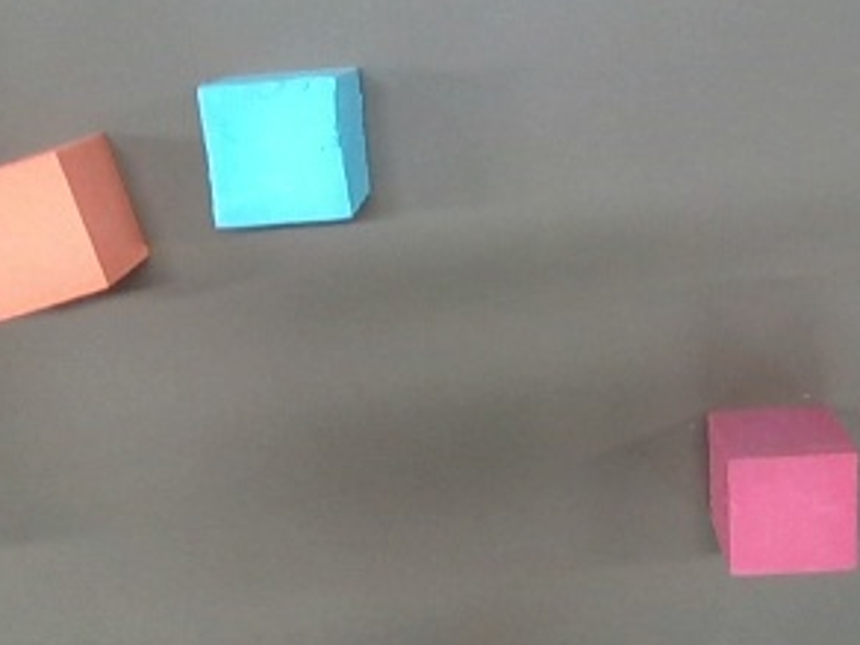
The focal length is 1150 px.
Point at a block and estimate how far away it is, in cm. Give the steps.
Location: (42, 228)
Edge pixels: (18, 159), (66, 298)
Apparent size = √((66 - 18)² + (298 - 159)²) = 147 px
Physical size ≈ 6.2 cm
Depth = focal length · physical size / apparent size = 1150 · 6.2 / 147 = 48.5 cm
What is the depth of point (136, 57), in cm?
52.7
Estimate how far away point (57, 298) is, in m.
0.494
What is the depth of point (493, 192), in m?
0.540
